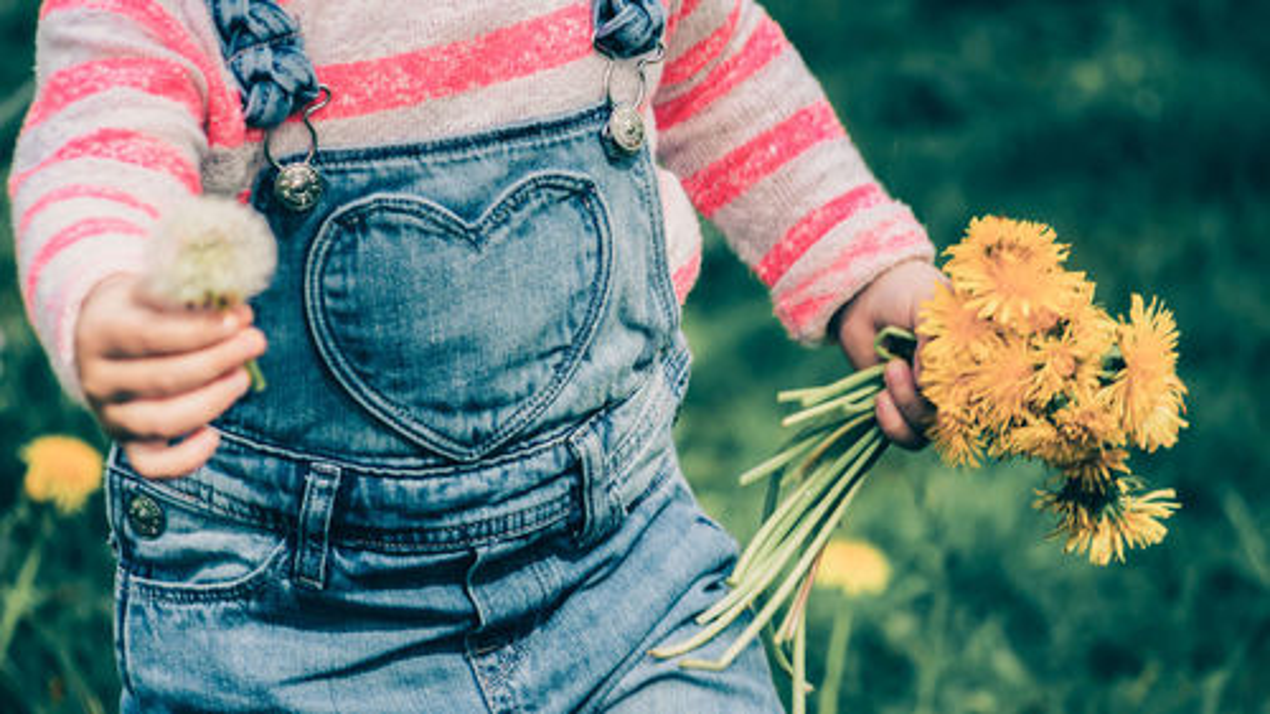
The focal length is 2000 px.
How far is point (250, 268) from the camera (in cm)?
56.6
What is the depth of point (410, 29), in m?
0.713
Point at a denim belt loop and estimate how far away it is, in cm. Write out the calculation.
Position in the image: (316, 524)
Endpoints: (306, 585), (323, 463)
Size in pixels = √((323 - 306)² + (585 - 463)²) = 123 px
True size ≈ 4.5 cm
Distance from the camera = focal length × true size / size in pixels = 2000 × 4.5 / 123 = 73.2 cm
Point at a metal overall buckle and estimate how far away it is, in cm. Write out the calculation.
Position in the image: (300, 171)
Endpoints: (290, 209), (321, 85)
Size in pixels = √((321 - 290)² + (209 - 85)²) = 128 px
True size ≈ 4.5 cm
Distance from the camera = focal length × true size / size in pixels = 2000 × 4.5 / 128 = 70.3 cm
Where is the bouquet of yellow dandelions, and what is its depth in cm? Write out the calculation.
Position in the image: (989, 405)
Endpoints: (654, 654), (1162, 308)
Size in pixels = √((1162 - 654)² + (654 - 308)²) = 615 px
True size ≈ 21.9 cm
Distance from the camera = focal length × true size / size in pixels = 2000 × 21.9 / 615 = 71.2 cm
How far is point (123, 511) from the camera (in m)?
0.742
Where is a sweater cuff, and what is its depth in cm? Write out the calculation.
Position in the image: (847, 270)
Endpoints: (778, 318), (915, 219)
Size in pixels = √((915 - 778)² + (318 - 219)²) = 169 px
True size ≈ 7.1 cm
Distance from the camera = focal length × true size / size in pixels = 2000 × 7.1 / 169 = 84.0 cm
